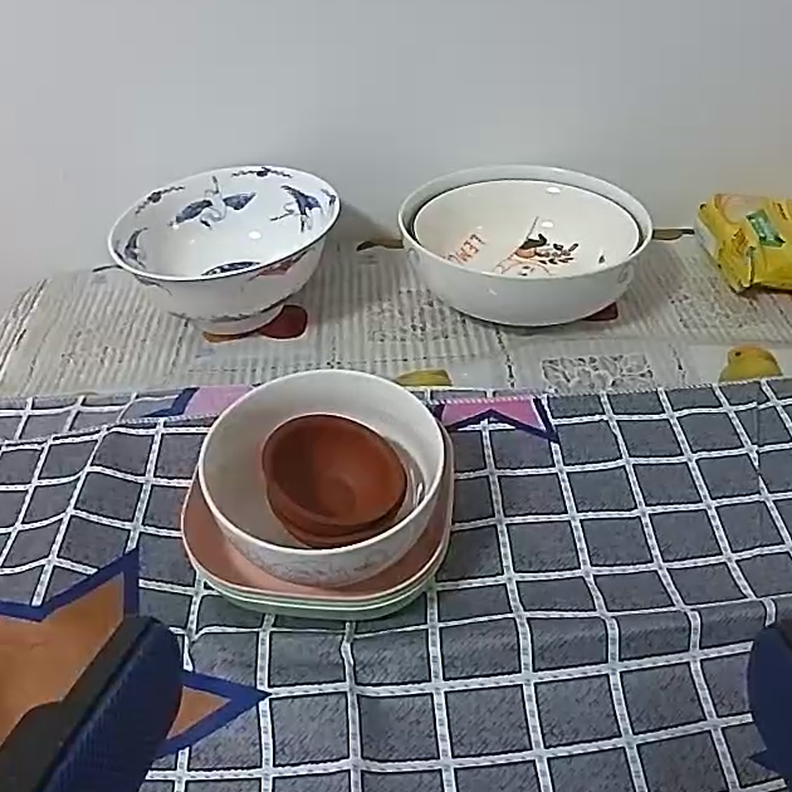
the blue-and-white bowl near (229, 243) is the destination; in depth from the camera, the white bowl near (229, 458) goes farther
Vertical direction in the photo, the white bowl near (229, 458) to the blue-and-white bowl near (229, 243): up.
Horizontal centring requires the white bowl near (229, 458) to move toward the right.
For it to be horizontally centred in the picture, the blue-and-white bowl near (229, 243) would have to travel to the right.
